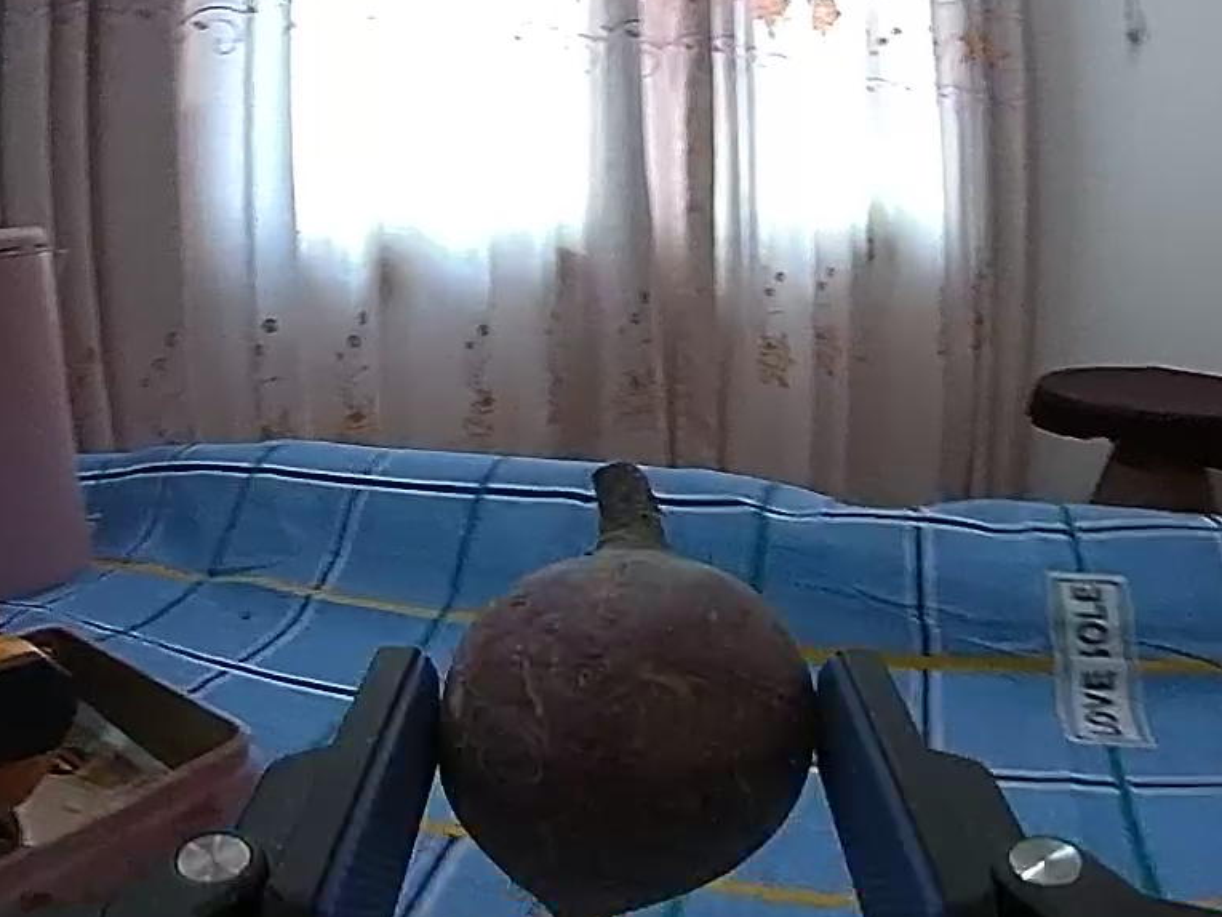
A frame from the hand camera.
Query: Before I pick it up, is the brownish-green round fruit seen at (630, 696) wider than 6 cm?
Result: nope
